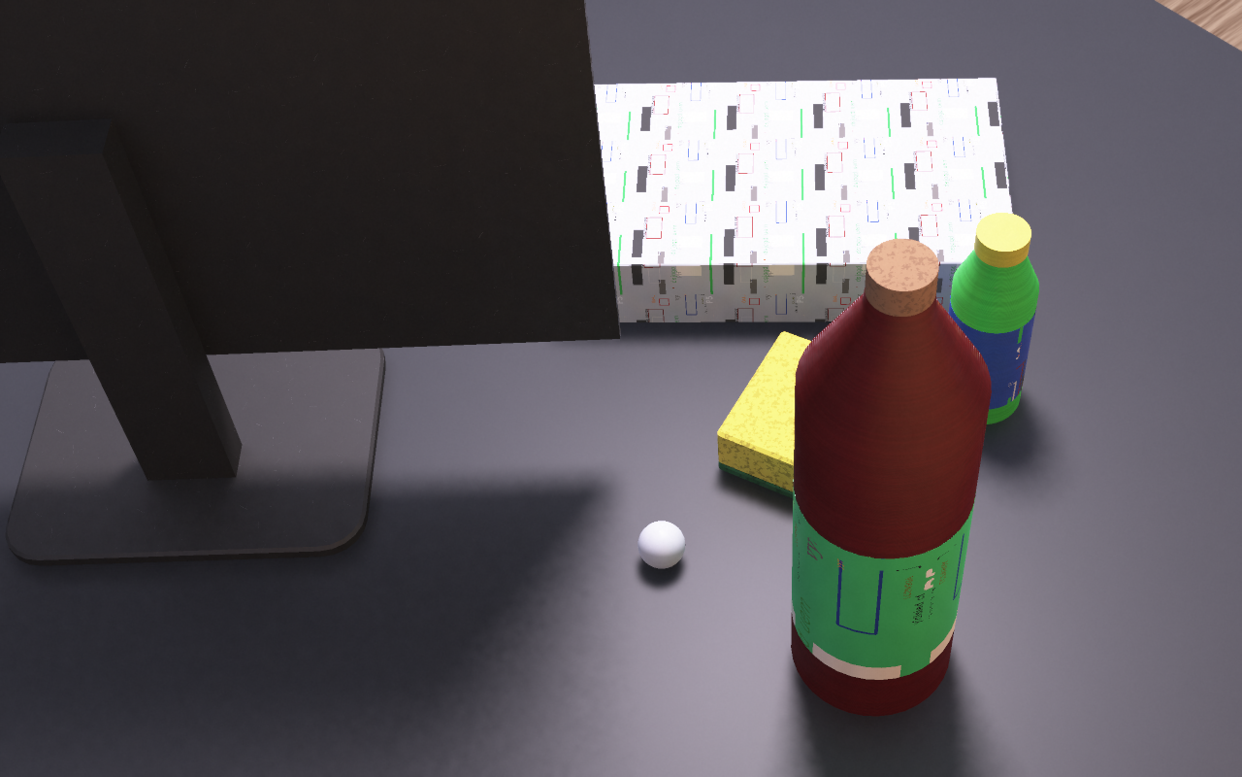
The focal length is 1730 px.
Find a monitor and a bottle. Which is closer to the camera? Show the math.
Monitor: pixel (273, 242), depth ≈ 92.9 cm
Bottle: pixel (884, 488), depth ≈ 76.9 cm
Comparison: 76.9 < 92.9
Closer to the camera: bottle
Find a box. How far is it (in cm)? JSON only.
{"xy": [790, 189], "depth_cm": 110.9}
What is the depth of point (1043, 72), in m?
1.244
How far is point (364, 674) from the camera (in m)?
0.971
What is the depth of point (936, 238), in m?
1.074
